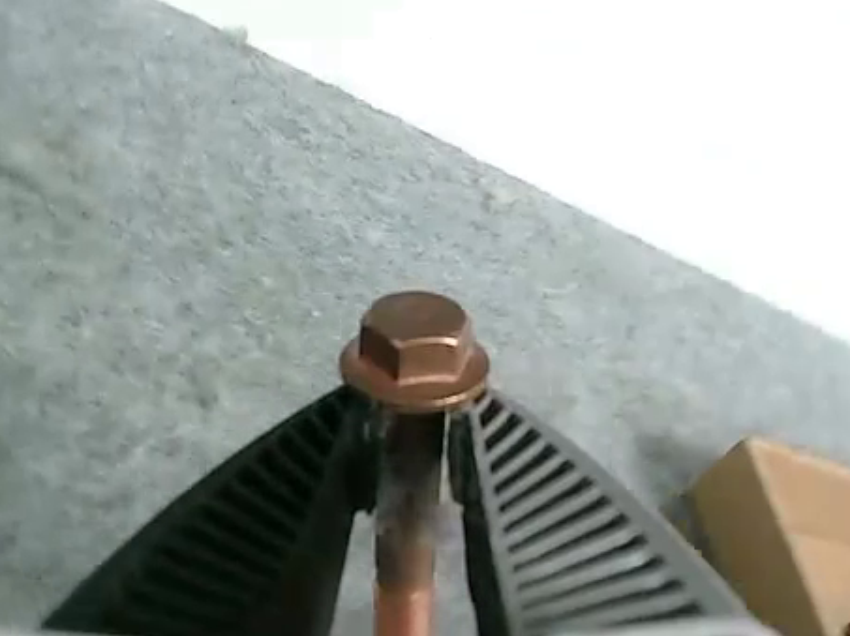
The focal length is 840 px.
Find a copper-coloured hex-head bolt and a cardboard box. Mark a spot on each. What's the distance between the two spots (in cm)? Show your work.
Copper-coloured hex-head bolt: at (415, 359), depth ≈ 11.2 cm
Cardboard box: at (824, 546), depth ≈ 38.2 cm
Offset across the image ≈ 21.8 cm
Depth offset = 38.2 − 11.2 = 27.0 cm
Straight-line distance = √(offset across the image² + depth offset²) = √(21.8² + 27.0²) = 34.7 cm
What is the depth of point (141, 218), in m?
0.318
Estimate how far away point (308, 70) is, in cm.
46.1
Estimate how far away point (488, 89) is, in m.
0.466
